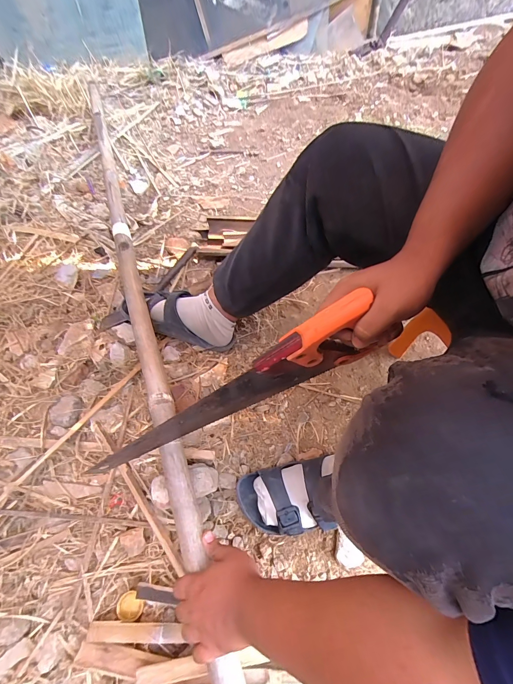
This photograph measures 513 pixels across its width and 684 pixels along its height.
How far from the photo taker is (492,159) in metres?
0.29

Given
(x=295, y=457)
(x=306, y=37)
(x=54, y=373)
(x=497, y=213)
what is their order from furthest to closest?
(x=306, y=37) → (x=54, y=373) → (x=295, y=457) → (x=497, y=213)

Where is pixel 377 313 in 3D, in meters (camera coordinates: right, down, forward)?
(0.115, -0.024, 0.282)

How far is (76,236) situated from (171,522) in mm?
904

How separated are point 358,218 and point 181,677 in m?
0.68

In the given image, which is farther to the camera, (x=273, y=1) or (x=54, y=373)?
(x=273, y=1)

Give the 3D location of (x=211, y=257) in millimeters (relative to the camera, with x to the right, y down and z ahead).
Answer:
(-128, -240, 905)

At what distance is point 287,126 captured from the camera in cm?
153.5

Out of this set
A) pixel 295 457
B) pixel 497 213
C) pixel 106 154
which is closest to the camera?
pixel 497 213

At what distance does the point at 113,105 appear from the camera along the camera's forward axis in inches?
64.42

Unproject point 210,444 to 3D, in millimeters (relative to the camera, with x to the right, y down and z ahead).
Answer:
(-89, 206, 575)

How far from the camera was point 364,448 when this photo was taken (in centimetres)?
19.1

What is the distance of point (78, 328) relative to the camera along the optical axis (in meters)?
0.73

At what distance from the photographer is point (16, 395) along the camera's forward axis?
0.64 meters

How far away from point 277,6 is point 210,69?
671 millimetres

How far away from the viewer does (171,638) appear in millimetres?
406

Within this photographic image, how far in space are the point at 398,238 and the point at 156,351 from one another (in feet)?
1.54

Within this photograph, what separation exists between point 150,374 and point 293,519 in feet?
1.17

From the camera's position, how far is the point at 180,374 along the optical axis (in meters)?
0.67

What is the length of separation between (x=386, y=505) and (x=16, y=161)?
1694mm

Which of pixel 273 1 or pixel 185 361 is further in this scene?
pixel 273 1

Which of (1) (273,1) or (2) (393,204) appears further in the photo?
(1) (273,1)

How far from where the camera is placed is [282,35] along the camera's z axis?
6.829 feet
